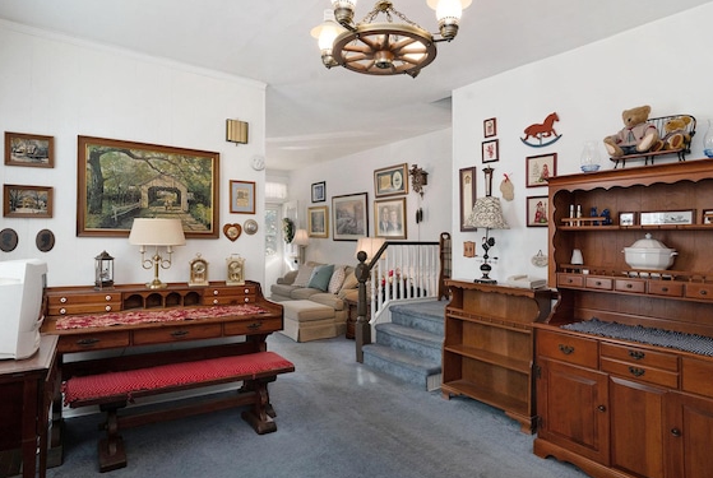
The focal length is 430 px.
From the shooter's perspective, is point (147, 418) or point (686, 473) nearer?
point (686, 473)

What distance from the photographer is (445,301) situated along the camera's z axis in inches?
211

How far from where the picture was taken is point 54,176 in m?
3.21

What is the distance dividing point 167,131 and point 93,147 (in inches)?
22.3

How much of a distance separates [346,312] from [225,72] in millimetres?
3561

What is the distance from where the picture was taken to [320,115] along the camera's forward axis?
5.25 m

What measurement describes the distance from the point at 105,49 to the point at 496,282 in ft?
12.1

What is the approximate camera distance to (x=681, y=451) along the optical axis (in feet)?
7.04

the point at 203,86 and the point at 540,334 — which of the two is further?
the point at 203,86

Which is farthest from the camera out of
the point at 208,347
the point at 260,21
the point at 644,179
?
the point at 208,347

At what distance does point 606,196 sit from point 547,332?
1.04 m

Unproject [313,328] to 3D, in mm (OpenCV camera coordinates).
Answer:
(-589, 1219, 5824)

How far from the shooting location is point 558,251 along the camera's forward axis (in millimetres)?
2988

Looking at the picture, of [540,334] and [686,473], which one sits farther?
[540,334]

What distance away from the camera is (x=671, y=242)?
2.69m

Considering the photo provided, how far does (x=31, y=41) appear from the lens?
3.13 m

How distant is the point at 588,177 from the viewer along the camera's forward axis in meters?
2.77

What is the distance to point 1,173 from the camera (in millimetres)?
3023

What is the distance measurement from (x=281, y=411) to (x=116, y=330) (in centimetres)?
141

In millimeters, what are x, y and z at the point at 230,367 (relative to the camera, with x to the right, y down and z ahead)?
(-917, 938, 3109)

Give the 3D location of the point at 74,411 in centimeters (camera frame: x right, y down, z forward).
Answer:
(-217, 133, 330)

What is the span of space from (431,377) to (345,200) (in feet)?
14.3

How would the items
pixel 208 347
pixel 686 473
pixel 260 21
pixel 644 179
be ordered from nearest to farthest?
pixel 686 473
pixel 644 179
pixel 260 21
pixel 208 347
